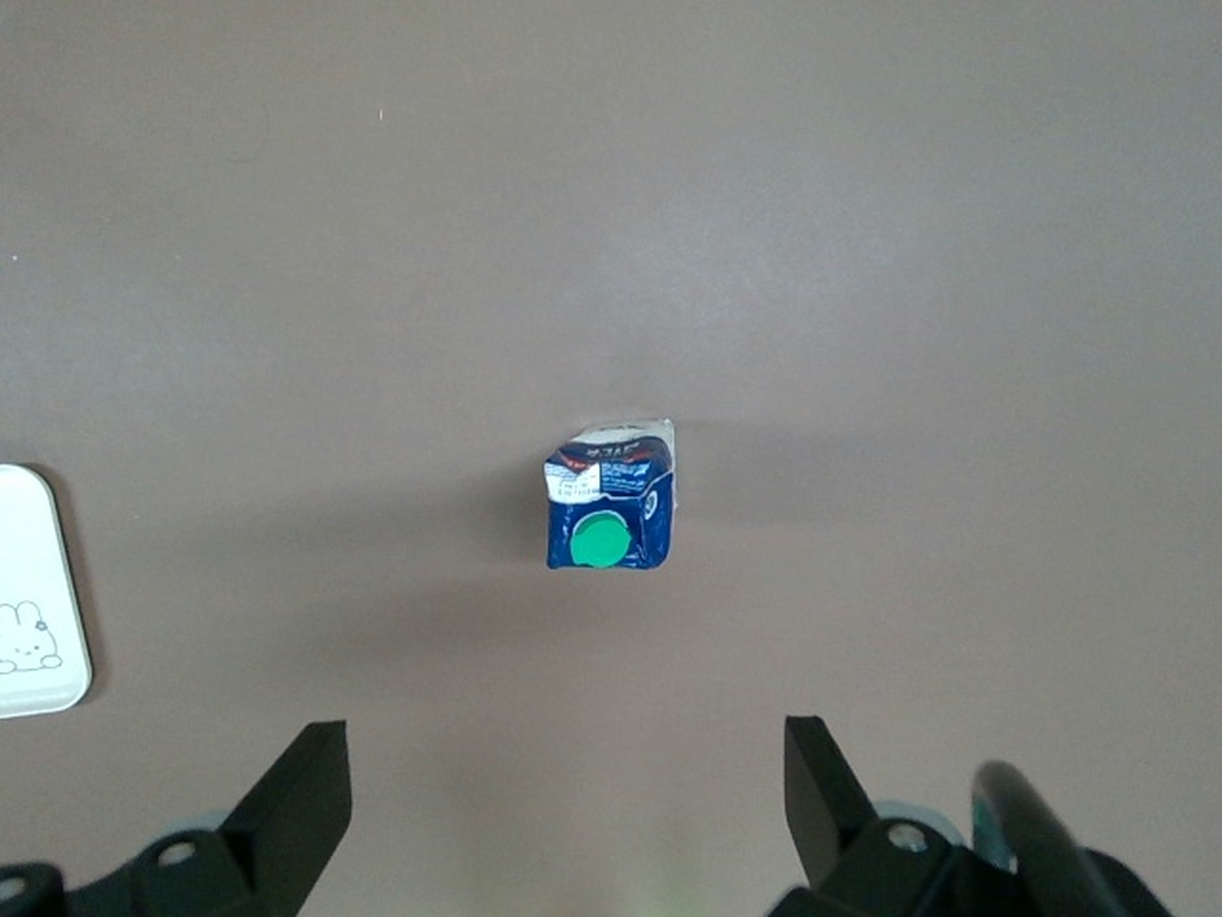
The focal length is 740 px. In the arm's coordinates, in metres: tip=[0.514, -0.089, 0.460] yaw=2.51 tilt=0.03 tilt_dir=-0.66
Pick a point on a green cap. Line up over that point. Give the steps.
Green cap: at (600, 539)
Where the gripper would land: (606, 513)
Error right in the picture ~ -0.004 m
Error up in the picture ~ -0.015 m
Picture right, in the arm's axes = (cos(yaw), sin(yaw)) = (cos(2.51), sin(2.51)) = (-0.807, 0.590)
Picture up, in the arm's axes = (-sin(yaw), cos(yaw)) = (-0.590, -0.807)
Move = error right * picture right + error up * picture up = -0.004 * (-0.807, 0.590) + (-0.015) * (-0.590, -0.807) = (0.012, 0.010) m
Goal = tip + move = (0.514, -0.089) + (0.012, 0.010) = (0.526, -0.079) m
Distance to move = sqrt(0.012**2 + 0.010**2) = 0.016 m
Lined up before moving (within 0.02 m)? 0.016 < 0.02, so yes
